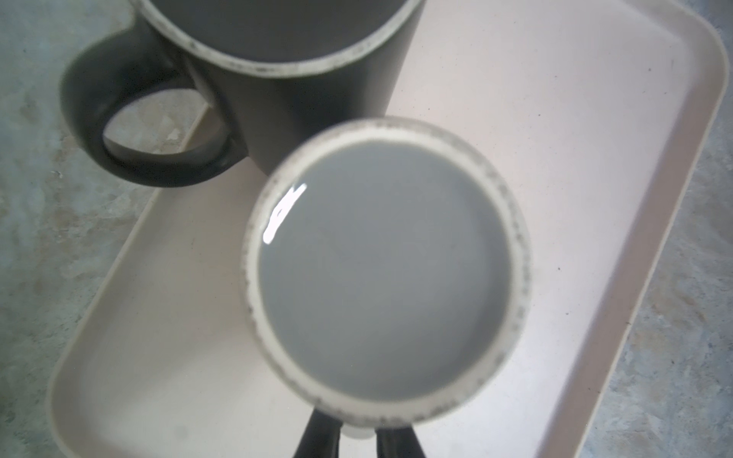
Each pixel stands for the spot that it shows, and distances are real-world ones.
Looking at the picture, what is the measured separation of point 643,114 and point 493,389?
197 millimetres

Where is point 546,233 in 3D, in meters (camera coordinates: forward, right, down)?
(0.163, 0.123, -0.007)

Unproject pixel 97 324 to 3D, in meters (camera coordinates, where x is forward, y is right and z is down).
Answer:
(0.136, -0.137, 0.039)

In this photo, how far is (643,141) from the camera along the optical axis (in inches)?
6.68

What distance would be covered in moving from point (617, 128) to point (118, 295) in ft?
1.046

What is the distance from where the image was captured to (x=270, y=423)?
0.145 meters

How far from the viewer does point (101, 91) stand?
0.061 metres

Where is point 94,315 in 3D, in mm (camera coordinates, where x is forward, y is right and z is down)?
(133, -136, 34)

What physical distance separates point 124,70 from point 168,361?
0.452ft

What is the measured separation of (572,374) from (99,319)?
277mm

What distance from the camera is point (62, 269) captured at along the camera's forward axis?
14.4 centimetres

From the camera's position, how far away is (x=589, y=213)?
16.5cm

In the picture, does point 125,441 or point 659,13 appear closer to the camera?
point 125,441

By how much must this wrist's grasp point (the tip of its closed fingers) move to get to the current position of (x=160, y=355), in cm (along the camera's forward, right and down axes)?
(4.8, -10.7, 0.6)

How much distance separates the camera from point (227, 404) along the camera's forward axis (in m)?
0.144

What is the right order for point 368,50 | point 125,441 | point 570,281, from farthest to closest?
point 570,281 → point 125,441 → point 368,50

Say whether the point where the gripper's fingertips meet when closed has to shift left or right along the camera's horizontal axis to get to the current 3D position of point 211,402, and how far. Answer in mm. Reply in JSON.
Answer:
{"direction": "left", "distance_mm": 79}

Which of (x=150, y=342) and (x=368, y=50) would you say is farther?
(x=150, y=342)

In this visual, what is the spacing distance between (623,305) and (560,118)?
4.60 inches

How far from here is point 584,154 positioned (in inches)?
6.55

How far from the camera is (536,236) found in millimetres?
162

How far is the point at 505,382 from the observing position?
0.515 ft

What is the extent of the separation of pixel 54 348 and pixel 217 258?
3.95 inches

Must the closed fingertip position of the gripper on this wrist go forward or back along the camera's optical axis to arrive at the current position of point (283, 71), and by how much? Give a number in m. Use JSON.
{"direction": "back", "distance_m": 0.039}

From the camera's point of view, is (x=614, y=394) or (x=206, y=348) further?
(x=614, y=394)

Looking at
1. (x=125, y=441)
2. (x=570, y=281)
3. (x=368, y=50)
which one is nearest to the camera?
(x=368, y=50)

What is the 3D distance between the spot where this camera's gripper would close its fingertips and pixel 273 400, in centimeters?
7.5
